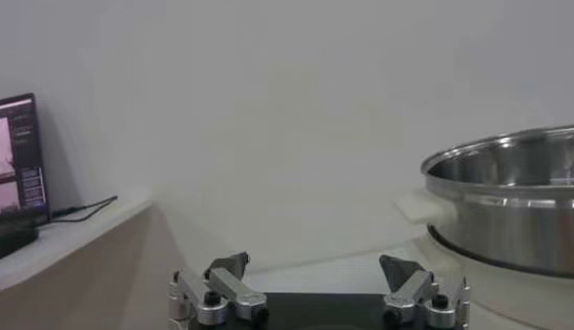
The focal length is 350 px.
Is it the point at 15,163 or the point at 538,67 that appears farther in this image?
the point at 15,163

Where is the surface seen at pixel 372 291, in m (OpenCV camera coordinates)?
(0.143, 0.210, 0.562)

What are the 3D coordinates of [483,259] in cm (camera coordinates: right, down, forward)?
(17.4, 8.3, 29.4)

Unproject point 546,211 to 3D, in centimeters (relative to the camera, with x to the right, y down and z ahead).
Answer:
(19.3, 3.5, 24.5)

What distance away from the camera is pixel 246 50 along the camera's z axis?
26.13 inches

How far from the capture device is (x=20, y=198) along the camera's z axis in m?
0.699

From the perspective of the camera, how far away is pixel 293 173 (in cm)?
69.1

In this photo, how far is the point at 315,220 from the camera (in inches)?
27.69

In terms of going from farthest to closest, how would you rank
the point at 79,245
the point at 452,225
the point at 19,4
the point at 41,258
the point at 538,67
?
the point at 19,4 → the point at 538,67 → the point at 79,245 → the point at 41,258 → the point at 452,225

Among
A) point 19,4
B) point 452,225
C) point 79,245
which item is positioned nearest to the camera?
point 452,225

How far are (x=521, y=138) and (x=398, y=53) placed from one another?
10.75 inches

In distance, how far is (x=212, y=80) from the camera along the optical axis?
0.679 metres

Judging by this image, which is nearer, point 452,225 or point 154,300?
point 452,225

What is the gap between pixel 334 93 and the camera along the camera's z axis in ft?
2.158

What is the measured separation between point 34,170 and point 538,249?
2.714 ft

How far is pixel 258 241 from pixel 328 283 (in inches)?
7.04

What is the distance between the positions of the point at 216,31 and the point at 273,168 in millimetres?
282

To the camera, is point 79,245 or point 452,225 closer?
point 452,225

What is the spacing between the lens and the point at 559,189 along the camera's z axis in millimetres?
237

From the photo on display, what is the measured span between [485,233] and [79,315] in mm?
865

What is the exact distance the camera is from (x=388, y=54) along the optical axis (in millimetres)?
635

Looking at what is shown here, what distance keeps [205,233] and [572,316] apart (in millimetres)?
620

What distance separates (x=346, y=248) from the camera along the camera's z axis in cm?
70.7
